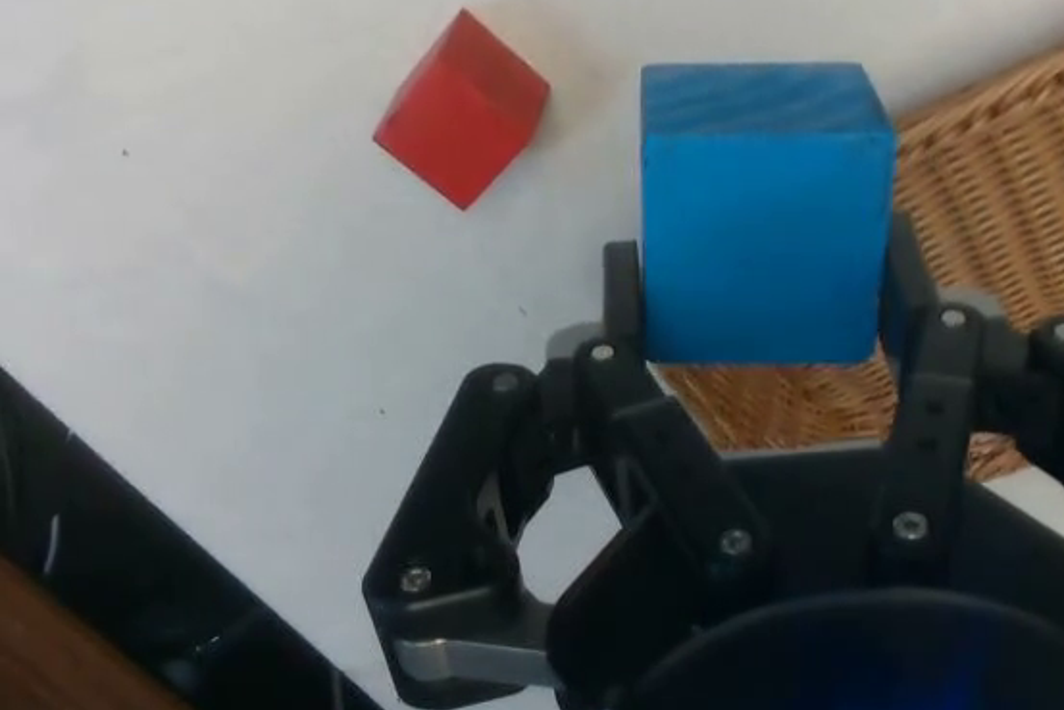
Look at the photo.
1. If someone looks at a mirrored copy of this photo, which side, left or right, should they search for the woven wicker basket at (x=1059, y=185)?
Left.
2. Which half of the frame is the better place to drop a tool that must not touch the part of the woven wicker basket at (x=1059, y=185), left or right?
Left.
